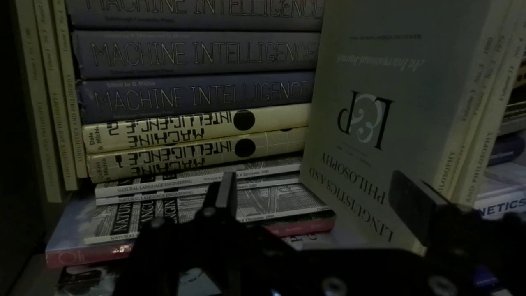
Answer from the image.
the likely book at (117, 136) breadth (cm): 2.6
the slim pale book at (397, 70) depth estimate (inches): 7.7
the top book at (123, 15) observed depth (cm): 23.3
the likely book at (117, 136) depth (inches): 10.4
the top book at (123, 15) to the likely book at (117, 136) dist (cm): 10.6
